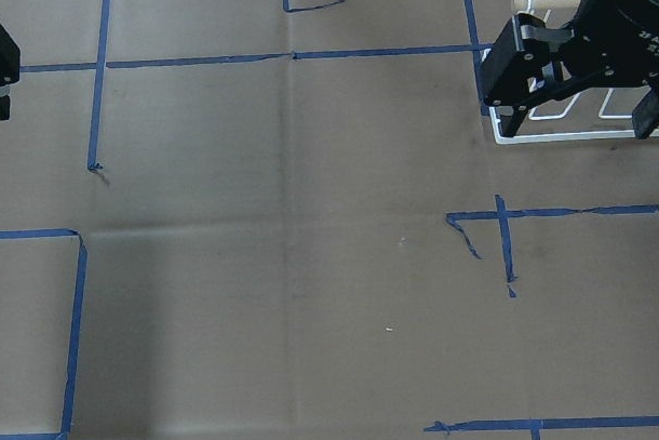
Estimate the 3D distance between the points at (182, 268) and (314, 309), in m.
0.161
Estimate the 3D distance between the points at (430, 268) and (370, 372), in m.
0.140
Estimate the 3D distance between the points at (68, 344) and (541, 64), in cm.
58.4
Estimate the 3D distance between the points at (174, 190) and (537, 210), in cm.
42.8
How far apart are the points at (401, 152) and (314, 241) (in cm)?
15.6
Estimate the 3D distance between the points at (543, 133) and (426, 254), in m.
0.215
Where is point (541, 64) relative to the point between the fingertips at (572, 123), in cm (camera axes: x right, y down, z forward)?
-4.1, -2.9, -5.6
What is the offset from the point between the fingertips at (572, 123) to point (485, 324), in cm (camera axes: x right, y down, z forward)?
2.4, 17.6, 29.8
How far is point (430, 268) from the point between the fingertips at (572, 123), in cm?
34.7
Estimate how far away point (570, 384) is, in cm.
79.2
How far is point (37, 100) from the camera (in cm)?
97.8
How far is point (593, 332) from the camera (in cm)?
80.9
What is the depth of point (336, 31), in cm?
99.5
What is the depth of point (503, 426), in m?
0.773
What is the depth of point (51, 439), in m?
0.796
